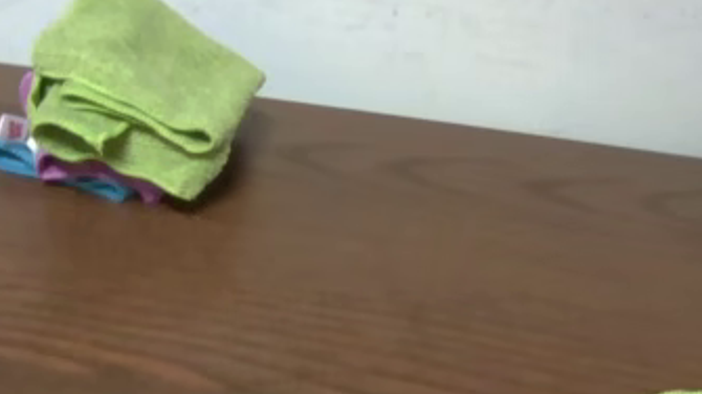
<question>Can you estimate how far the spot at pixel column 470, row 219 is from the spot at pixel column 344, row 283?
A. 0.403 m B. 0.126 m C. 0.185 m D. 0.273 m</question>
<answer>B. 0.126 m</answer>
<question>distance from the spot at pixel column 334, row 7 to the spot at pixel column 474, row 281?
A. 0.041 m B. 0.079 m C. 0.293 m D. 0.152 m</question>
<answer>C. 0.293 m</answer>
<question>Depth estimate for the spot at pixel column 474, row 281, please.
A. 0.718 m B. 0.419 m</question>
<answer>B. 0.419 m</answer>
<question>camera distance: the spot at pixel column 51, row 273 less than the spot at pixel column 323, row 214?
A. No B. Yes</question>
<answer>B. Yes</answer>
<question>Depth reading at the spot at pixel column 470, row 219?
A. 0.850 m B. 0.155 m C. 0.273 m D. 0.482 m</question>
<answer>D. 0.482 m</answer>
